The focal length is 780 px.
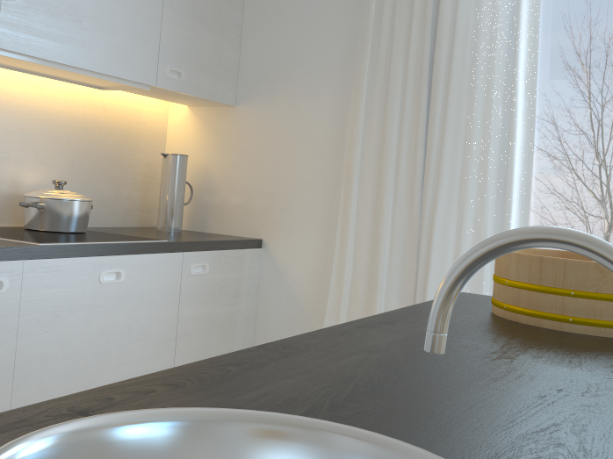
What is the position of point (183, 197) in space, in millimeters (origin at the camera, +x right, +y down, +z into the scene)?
(-562, -143, 3516)

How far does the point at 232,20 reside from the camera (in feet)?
11.4

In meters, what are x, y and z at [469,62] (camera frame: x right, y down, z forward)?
(0.63, -0.65, 3.01)

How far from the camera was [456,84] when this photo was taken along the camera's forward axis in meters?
3.01

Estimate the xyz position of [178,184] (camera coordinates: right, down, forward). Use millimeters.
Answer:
(-578, -202, 3486)

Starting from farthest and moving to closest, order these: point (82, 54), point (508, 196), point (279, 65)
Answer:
1. point (279, 65)
2. point (508, 196)
3. point (82, 54)

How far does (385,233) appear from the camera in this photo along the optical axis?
3135 millimetres

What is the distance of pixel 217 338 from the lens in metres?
3.26

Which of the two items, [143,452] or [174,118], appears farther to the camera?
[174,118]

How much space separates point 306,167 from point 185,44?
748 millimetres

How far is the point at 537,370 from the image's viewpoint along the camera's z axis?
1.13 meters

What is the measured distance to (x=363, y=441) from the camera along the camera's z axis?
75 cm

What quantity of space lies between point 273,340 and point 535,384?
8.21 ft

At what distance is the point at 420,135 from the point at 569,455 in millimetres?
2405

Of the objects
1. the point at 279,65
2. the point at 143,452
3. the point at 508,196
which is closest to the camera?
the point at 143,452

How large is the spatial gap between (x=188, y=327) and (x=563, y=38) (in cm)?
184

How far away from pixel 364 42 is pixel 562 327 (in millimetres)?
1942

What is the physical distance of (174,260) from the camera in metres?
2.94

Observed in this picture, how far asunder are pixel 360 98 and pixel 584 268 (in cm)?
183

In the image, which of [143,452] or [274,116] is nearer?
[143,452]

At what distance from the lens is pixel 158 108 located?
368 cm

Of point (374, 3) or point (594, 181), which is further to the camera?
point (374, 3)

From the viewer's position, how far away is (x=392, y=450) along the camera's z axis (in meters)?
0.73
